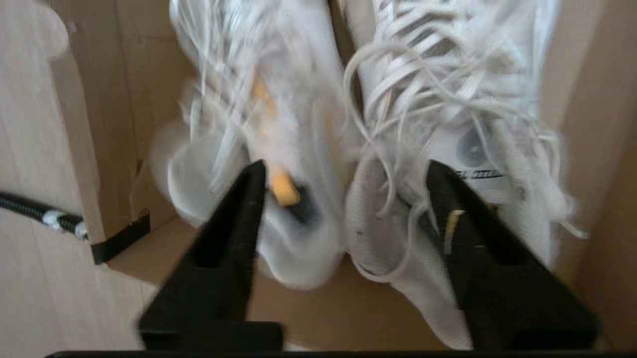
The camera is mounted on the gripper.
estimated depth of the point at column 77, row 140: 19.9cm
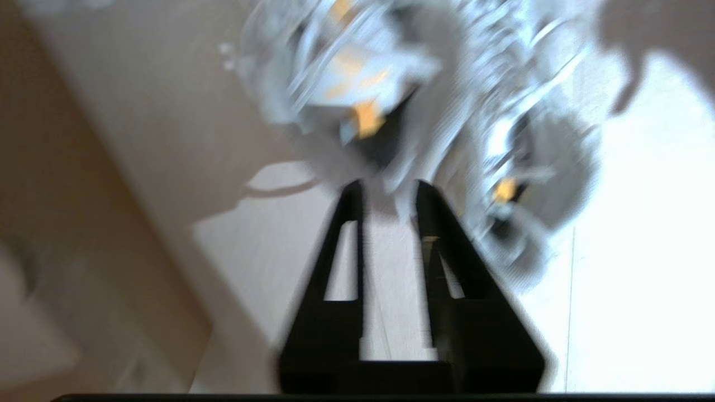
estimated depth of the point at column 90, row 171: 26.5cm
